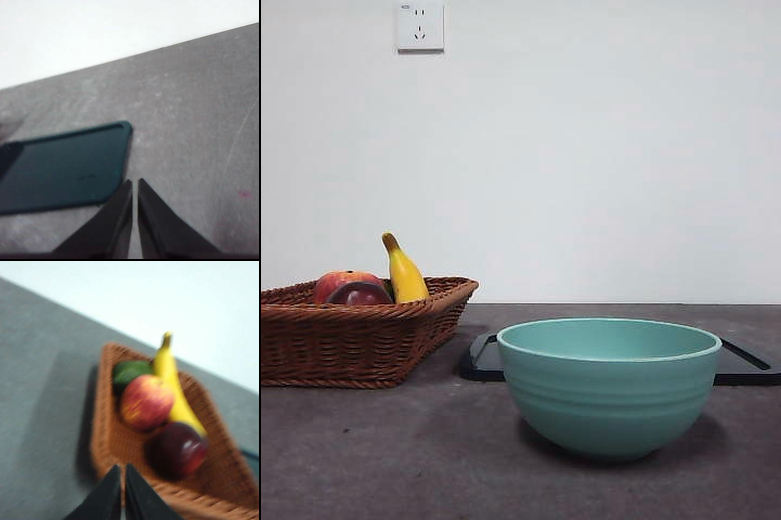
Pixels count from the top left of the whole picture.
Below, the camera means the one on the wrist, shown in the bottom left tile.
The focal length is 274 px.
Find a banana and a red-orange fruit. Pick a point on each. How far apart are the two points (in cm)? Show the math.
Banana: at (174, 382), depth ~ 42.4 cm
Red-orange fruit: at (146, 402), depth ~ 34.0 cm
Difference across the image ~ 6.0 cm
Depth difference = 42.4 - 34.0 = 8.4 cm
Distance = sqrt(difference across the image**2 + depth difference**2) = sqrt(6.0**2 + 8.4**2) = 10.3 cm
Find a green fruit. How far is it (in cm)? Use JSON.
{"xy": [130, 372], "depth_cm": 40.0}
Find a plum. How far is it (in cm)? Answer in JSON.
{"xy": [179, 450], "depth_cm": 29.8}
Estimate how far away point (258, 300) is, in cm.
69.2
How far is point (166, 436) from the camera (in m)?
0.310
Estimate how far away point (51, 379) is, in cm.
39.7
